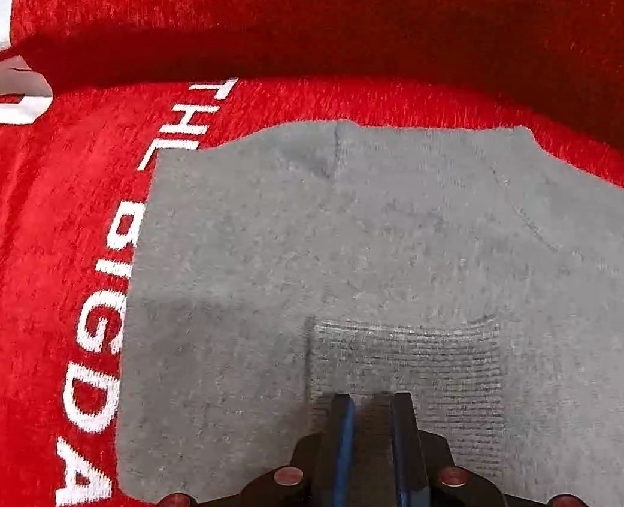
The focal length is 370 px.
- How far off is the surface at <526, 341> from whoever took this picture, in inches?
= 5.4
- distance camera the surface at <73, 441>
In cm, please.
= 12.5
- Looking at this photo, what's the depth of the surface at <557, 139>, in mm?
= 204
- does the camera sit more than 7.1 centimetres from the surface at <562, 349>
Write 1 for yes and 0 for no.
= 1
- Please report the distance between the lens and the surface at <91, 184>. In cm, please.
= 19.3
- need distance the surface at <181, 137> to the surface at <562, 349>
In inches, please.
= 9.1
